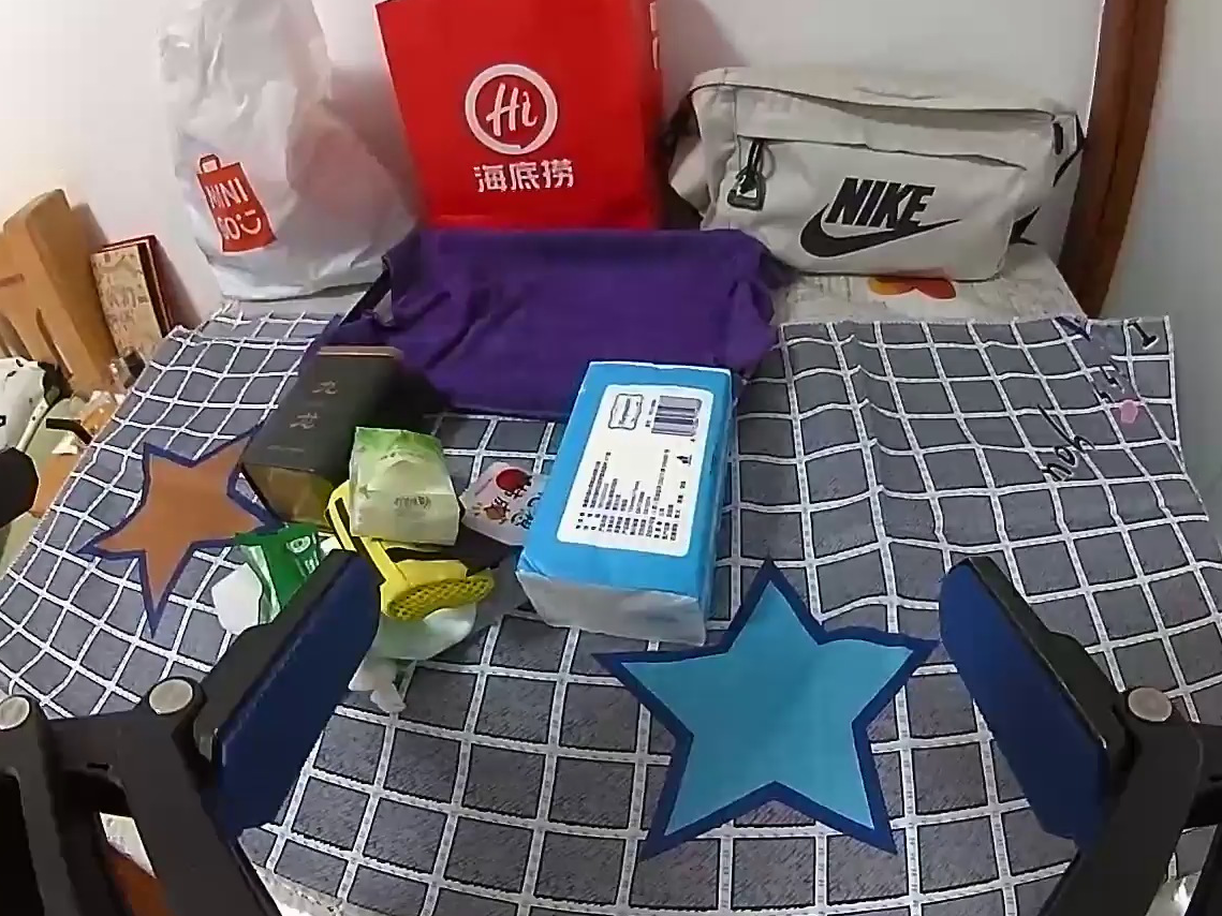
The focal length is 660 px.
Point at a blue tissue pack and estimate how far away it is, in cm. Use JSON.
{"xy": [620, 550], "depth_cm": 30.4}
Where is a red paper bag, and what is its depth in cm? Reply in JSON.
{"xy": [525, 82], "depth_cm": 52.0}
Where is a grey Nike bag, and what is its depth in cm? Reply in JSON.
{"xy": [840, 168], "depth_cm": 52.4}
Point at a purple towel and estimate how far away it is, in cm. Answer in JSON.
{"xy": [500, 319], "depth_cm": 55.0}
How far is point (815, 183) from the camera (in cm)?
53.4
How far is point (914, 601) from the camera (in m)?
0.317
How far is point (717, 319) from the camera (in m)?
0.523
